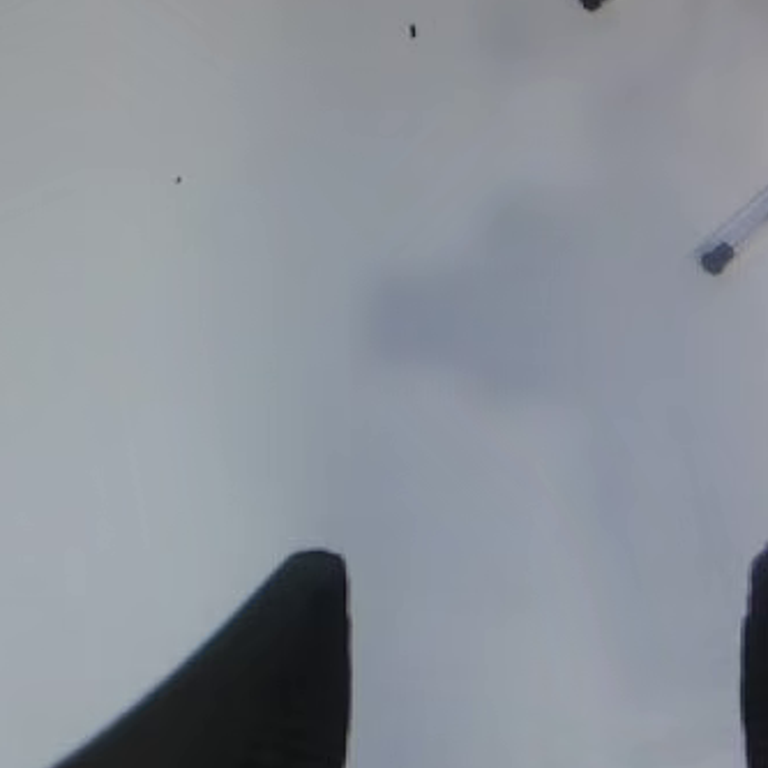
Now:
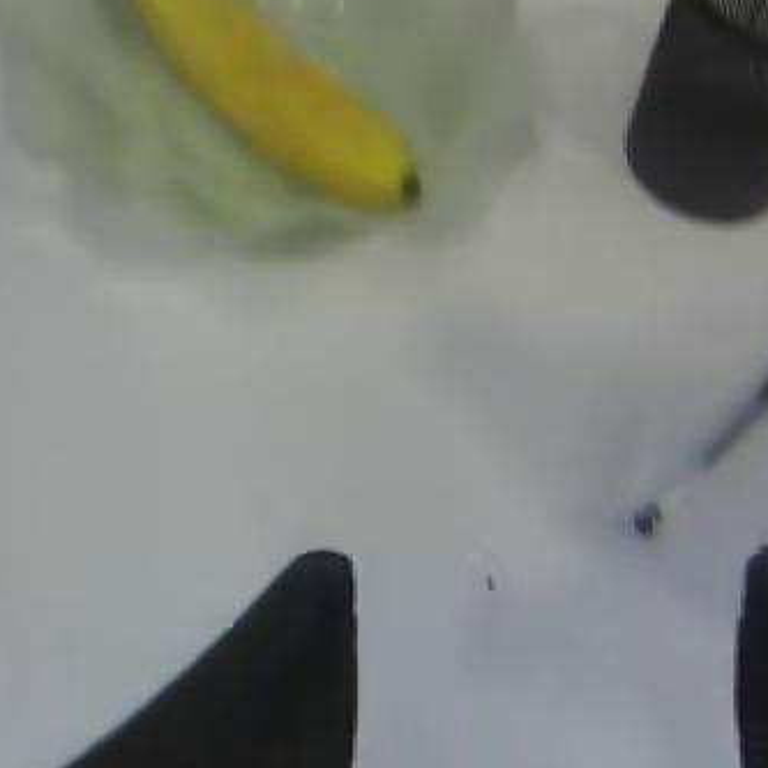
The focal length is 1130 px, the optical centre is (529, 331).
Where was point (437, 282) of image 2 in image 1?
out of view
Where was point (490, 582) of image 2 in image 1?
[412, 30]
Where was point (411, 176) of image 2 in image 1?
out of view
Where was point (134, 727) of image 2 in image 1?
on the gripper
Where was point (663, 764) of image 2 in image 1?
[570, 236]
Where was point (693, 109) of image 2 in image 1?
out of view
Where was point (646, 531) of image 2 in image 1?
[592, 7]
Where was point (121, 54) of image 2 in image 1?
out of view
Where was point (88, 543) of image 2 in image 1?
out of view
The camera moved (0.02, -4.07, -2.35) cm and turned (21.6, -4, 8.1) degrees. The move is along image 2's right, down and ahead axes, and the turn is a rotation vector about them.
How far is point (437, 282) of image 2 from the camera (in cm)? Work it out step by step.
Match in image 1: out of view, so can't triangulate
Depth by eye ≈ 46.9 cm
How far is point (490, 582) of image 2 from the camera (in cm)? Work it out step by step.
Match in image 1: (412, 30)
Lens distortion: small
Without the rotation = (412, 30) rotated by (-21.6, 4, -8.1) degrees = (484, 476)
Parallax in y = 476 - 582 = -106 px
Pixels from centre = 476 - 331 = 145 px
Depth = (focal length * move down - pixels from centre * move ahead) / parallax = (1130 * (-4.07) - 145 * (-2.35)) / (-106) = (-4599.1 - (-340.75)) / (-106) = -4258.35 / (-106) = 40.2 cm
